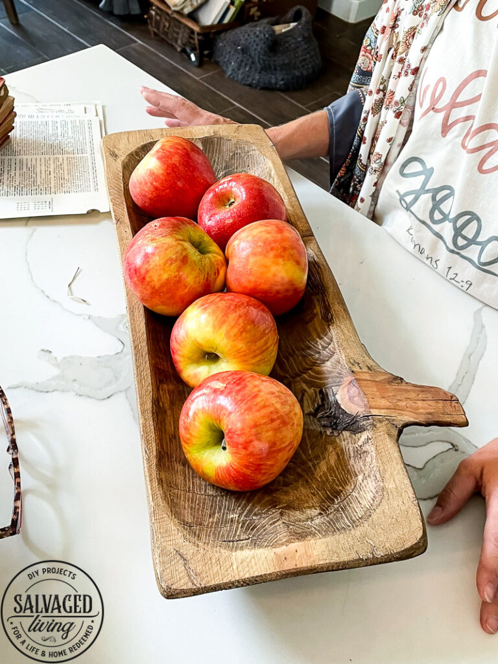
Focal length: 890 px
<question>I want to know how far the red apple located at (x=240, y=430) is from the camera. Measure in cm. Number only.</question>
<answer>59.5</answer>
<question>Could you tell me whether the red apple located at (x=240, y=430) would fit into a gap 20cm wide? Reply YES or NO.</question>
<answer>YES.</answer>
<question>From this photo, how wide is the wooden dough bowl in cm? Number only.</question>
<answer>22.0</answer>
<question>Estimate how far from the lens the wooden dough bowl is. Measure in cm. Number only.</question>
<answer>65.4</answer>
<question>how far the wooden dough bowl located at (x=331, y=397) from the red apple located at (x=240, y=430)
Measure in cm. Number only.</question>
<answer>9.1</answer>
